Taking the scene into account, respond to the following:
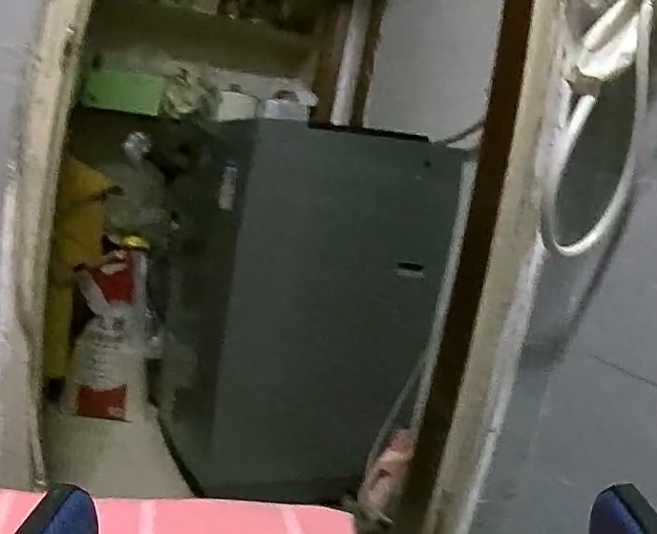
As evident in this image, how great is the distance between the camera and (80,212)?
58.96 inches

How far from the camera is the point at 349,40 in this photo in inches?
76.61

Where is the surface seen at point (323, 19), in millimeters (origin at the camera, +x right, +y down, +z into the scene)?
(-21, -888, 1970)

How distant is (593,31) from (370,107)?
116.1 cm

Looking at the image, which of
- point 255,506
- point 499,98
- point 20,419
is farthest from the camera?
point 499,98

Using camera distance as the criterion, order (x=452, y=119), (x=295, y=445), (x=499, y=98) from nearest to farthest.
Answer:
(x=499, y=98)
(x=295, y=445)
(x=452, y=119)

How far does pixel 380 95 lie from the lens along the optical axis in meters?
1.796

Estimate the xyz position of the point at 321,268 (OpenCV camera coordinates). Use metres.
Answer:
(-0.014, 0.004, 1.174)

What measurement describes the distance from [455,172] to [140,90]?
1005 millimetres

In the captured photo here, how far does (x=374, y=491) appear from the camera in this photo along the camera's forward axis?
1.244 metres

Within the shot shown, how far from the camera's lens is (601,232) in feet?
2.677

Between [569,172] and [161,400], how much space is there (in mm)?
1209

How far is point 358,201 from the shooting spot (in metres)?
1.185

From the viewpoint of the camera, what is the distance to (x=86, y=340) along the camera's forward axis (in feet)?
5.052

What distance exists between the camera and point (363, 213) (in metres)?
1.196

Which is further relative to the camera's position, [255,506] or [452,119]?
[452,119]

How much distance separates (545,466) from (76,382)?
1.259 m

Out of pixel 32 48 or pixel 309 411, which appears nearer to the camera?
pixel 32 48

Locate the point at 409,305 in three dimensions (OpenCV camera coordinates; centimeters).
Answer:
(17.8, 8.3, 128.5)

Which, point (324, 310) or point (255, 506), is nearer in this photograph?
point (255, 506)

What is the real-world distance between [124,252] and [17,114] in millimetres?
1040

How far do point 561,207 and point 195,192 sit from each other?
34.68 inches

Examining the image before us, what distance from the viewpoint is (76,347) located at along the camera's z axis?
5.087ft
